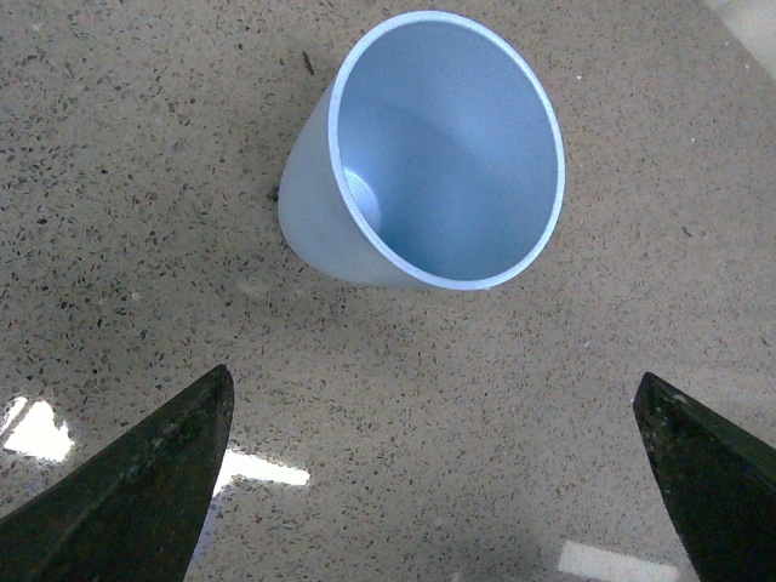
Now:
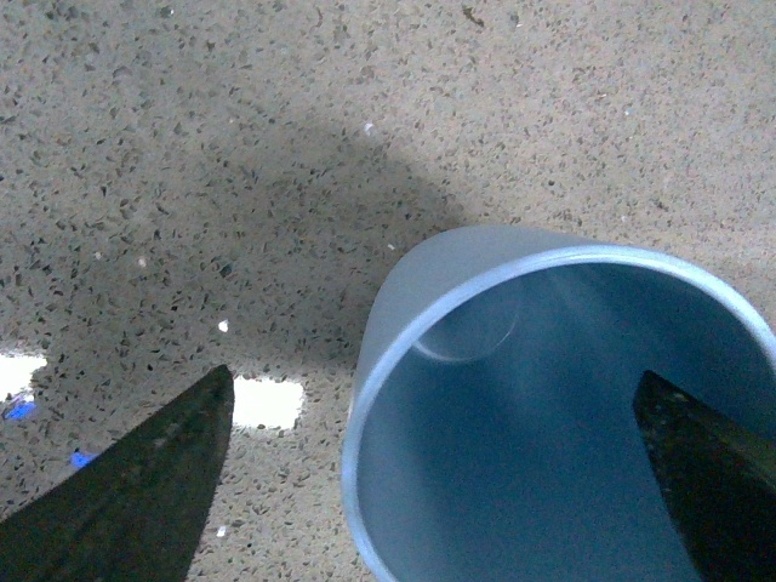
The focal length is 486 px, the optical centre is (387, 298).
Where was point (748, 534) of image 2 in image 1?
on the gripper
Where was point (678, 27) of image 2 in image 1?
out of view
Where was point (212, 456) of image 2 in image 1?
on the gripper
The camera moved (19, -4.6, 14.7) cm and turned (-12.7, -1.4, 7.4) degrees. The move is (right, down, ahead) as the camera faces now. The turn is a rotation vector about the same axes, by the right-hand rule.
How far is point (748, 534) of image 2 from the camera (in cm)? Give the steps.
Match in image 1: it moves with the camera, so can't triangulate
Estimated depth ≈ 7.2 cm
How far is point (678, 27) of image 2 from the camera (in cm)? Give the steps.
Match in image 1: out of view, so can't triangulate
Estimated depth ≈ 22.4 cm
